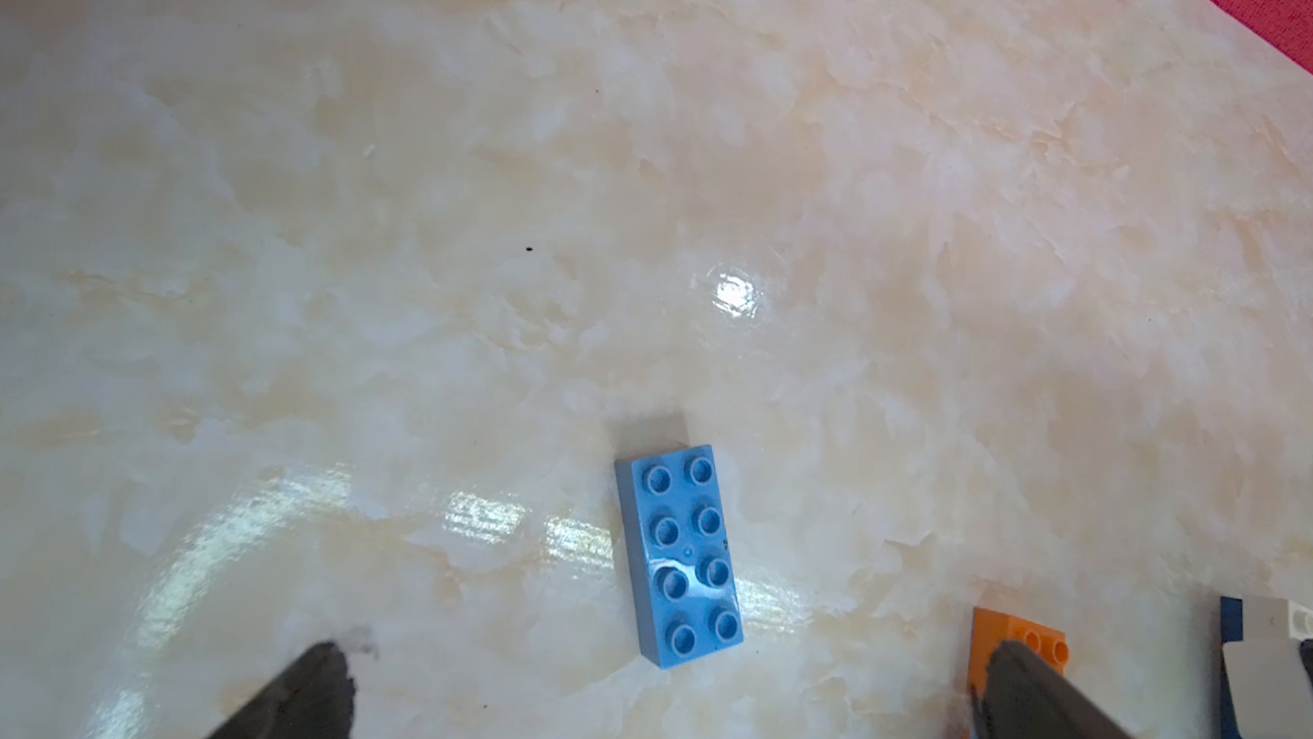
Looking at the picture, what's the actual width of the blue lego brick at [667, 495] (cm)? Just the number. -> 3.4
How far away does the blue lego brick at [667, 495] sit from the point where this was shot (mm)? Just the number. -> 230
